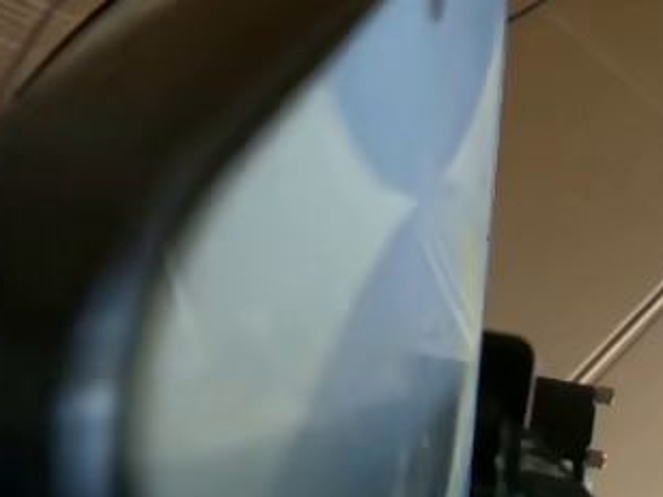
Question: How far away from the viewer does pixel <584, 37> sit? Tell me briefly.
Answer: The distance between the lens and pixel <584, 37> is 84 cm.

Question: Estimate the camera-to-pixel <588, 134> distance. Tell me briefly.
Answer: Seen from the camera, pixel <588, 134> lies at a depth of 85 cm.

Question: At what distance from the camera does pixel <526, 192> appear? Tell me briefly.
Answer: Looking through the camera, pixel <526, 192> is about 89 cm away.

